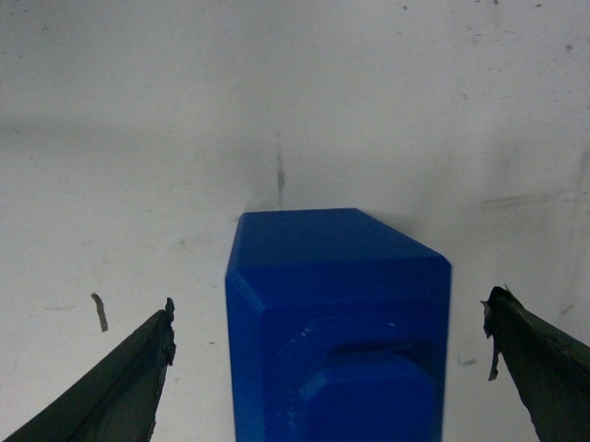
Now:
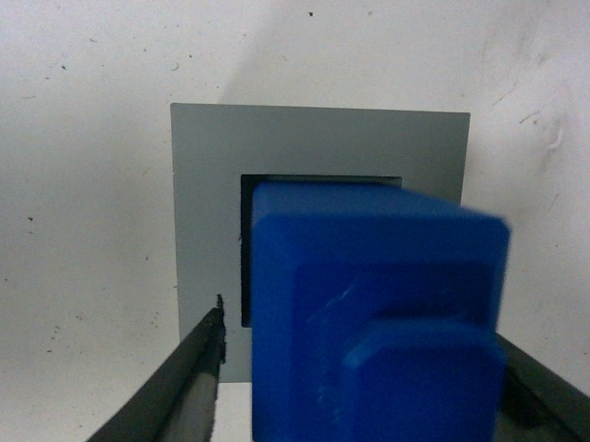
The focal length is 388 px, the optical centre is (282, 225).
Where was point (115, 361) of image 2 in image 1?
[11, 19]
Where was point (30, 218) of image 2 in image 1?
out of view
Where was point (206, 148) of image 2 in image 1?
out of view
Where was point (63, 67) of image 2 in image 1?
out of view
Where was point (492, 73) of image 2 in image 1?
out of view
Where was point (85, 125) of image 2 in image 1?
out of view
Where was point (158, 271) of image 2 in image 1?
out of view
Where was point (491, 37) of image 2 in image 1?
out of view
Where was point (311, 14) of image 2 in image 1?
out of view
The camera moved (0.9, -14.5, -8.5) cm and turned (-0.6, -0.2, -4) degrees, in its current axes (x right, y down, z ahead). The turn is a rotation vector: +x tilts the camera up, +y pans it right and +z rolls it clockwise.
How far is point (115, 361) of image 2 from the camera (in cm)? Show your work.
Same point in image 1: (11, 19)
Lens distortion: small
Corrected for the turn = (11, 19) rotated by (0.6, 0.2, 4) degrees = (27, -4)
Parallax in y = -4 - 361 = -365 px
Pixels from centre = -4 - 225 = -229 px
Depth = (focal length · move down - pixels from centre · move ahead) / parallax = (388 · (-14.5) - (-229) · (-8.5)) / (-365) = (-5626 - 1946.5) / (-365) = -7572.5 / (-365) = 20.7 cm
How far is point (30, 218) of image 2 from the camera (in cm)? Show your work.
Same point in image 1: out of view, so can't triangulate
Estimated depth ≈ 19.0 cm
